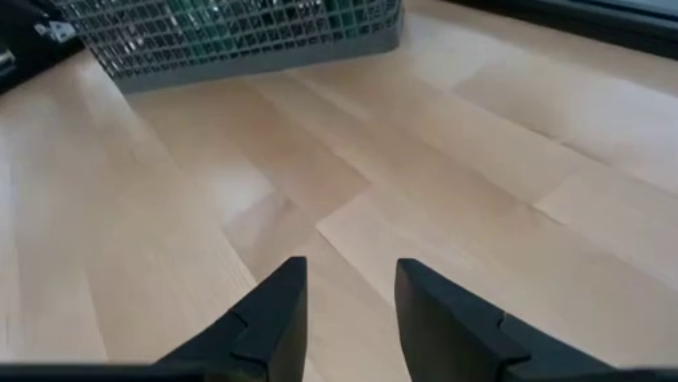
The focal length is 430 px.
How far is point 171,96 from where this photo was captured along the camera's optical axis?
42.9cm

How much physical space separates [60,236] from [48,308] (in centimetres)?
7.0

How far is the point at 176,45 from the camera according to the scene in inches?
15.82

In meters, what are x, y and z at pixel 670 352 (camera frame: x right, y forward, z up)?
(0.130, 0.175, -0.063)

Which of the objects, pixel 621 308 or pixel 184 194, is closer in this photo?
pixel 621 308

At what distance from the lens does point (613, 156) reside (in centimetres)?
24.5

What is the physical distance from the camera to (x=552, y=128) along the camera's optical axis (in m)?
0.270

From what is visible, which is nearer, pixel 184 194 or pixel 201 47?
pixel 184 194

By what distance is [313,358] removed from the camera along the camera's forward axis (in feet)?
0.680

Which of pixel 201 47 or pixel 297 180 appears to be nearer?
pixel 297 180

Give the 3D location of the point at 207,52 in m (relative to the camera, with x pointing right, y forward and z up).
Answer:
(-0.125, 0.404, 0.130)

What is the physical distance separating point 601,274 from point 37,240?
378 millimetres

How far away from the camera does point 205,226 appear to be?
28.7 cm

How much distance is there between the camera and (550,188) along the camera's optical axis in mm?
241

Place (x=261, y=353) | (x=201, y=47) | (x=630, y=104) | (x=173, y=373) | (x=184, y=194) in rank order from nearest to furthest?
1. (x=173, y=373)
2. (x=261, y=353)
3. (x=630, y=104)
4. (x=184, y=194)
5. (x=201, y=47)

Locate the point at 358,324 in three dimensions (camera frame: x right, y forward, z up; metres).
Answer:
(0.010, 0.214, -0.066)

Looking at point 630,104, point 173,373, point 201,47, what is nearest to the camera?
point 173,373

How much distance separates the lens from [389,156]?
28.9cm

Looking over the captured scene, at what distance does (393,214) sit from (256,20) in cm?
22.3

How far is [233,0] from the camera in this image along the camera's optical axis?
0.359 meters

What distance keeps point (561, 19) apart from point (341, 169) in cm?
20.7

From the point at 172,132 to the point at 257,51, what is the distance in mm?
107

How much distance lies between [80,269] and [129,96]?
0.766 ft
